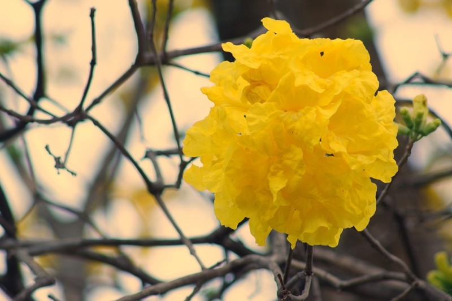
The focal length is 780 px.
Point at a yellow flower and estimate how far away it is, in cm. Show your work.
Position in the image: (294, 136)
Opposite edges: (292, 247), (305, 40)
Span in pixels = sqrt((305 - 292)^2 + (247 - 40)^2) = 207 px
Actual span: about 14.6 cm
Depth = focal length * actual span / span in pixels = 780 * 14.6 / 207 = 55.0 cm
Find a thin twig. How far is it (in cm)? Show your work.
Position in the image: (92, 60)
Opposite edges: (79, 111), (95, 8)
Span in pixels = sqrt((95 - 79)^2 + (111 - 8)^2) = 104 px
Actual span: about 9.2 cm
Depth = focal length * actual span / span in pixels = 780 * 9.2 / 104 = 69.0 cm
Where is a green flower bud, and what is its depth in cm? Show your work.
Position in the image: (420, 108)
Opposite edges: (419, 94), (421, 125)
Span in pixels = sqrt((421 - 419)^2 + (125 - 94)^2) = 31 px
Actual span: about 2.6 cm
Depth = focal length * actual span / span in pixels = 780 * 2.6 / 31 = 65.4 cm
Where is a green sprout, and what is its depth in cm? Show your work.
Position in the image: (417, 120)
Opposite edges: (413, 139), (422, 94)
Span in pixels = sqrt((422 - 413)^2 + (139 - 94)^2) = 46 px
Actual span: about 3.8 cm
Depth = focal length * actual span / span in pixels = 780 * 3.8 / 46 = 64.4 cm
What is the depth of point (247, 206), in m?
0.549
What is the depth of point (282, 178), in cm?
53.5
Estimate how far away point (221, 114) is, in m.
0.544
